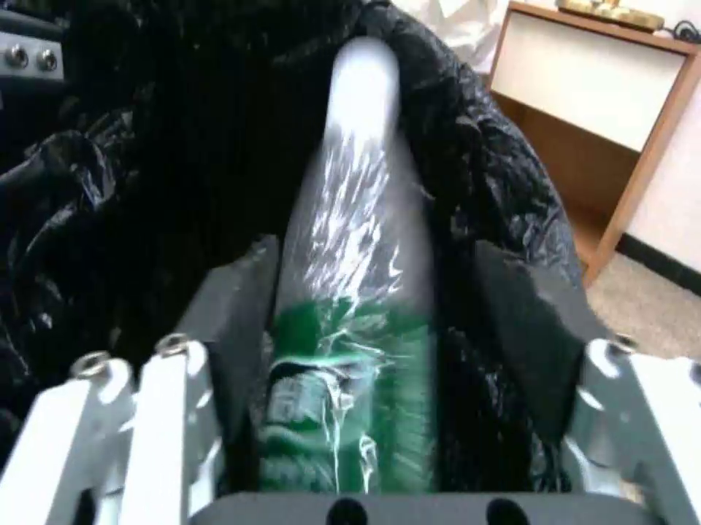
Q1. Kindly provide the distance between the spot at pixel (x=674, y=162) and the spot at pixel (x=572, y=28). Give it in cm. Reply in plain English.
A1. The Euclidean distance from the spot at pixel (x=674, y=162) to the spot at pixel (x=572, y=28) measures 47 centimeters.

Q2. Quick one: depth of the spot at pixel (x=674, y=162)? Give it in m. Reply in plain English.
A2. The spot at pixel (x=674, y=162) is at a depth of 0.99 meters.

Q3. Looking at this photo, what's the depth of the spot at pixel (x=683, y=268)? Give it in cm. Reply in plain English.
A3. Measured from the camera, the spot at pixel (x=683, y=268) is 102 centimeters away.

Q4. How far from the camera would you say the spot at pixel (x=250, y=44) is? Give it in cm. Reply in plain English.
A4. Relative to the camera, the spot at pixel (x=250, y=44) sits at a depth of 20 centimeters.

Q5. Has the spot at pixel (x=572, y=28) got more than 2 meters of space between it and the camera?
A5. No

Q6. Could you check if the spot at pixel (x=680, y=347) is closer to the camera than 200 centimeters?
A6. Yes

